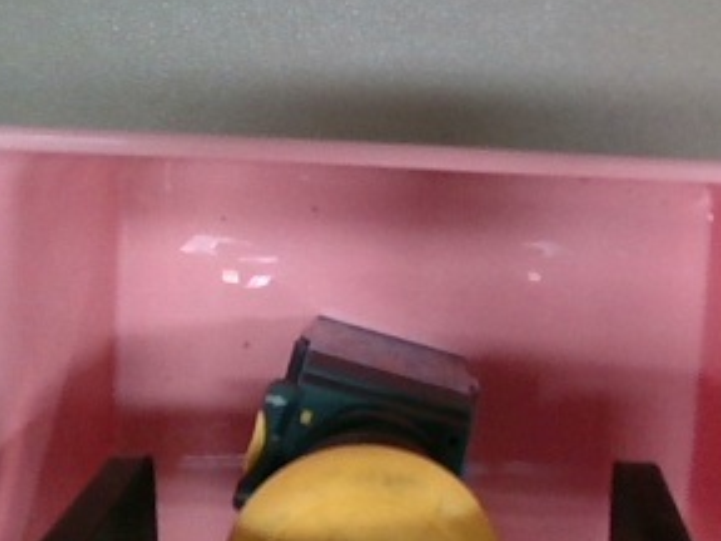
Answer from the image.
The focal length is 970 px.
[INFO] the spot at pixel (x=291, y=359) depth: 19.3 cm
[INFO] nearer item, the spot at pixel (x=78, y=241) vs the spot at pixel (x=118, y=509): the spot at pixel (x=118, y=509)
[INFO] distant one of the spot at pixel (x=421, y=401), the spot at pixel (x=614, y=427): the spot at pixel (x=614, y=427)
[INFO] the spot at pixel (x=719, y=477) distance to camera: 20.3 cm
